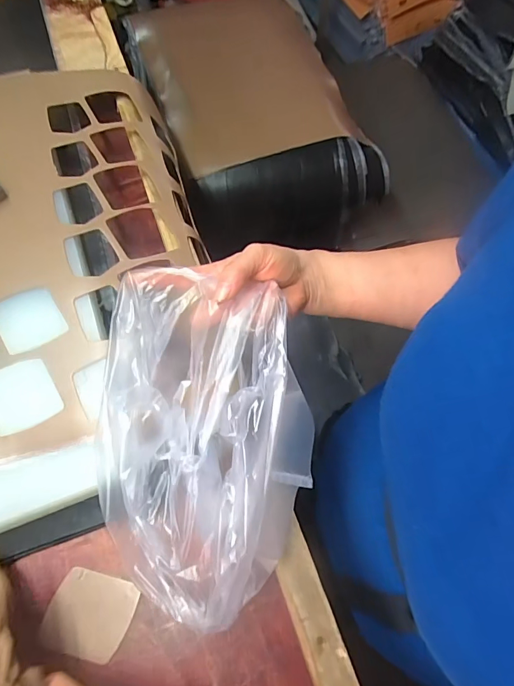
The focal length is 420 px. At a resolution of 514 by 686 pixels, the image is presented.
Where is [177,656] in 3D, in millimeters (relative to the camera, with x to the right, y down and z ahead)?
(-66, 261, 348)

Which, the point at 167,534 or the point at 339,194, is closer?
the point at 167,534

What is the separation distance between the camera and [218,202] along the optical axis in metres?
1.20

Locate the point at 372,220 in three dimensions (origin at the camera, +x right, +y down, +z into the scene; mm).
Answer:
(407, -433, 1477)

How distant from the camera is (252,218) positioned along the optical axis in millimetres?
1266

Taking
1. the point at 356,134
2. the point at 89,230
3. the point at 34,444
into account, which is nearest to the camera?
the point at 34,444

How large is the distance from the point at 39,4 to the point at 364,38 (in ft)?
5.42

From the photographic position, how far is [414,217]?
1522 mm

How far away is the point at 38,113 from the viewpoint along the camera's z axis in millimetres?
555

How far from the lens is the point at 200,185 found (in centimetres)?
112.8

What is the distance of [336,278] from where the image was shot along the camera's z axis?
15.20 inches

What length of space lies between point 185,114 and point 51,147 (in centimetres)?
87.2

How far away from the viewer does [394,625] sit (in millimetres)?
347

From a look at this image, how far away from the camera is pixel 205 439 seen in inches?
12.33

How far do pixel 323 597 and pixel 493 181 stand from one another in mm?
1602

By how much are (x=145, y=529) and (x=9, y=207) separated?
1.296 feet

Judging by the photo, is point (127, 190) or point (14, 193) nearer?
point (14, 193)

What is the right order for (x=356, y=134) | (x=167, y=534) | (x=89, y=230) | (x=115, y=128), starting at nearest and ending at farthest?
(x=167, y=534) < (x=89, y=230) < (x=115, y=128) < (x=356, y=134)

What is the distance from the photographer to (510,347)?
0.22m

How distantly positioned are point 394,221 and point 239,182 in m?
0.65

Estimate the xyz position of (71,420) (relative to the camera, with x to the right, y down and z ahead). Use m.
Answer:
(-0.170, 0.071, 0.383)

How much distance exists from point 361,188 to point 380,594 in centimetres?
110.1

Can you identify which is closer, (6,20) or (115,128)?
(115,128)
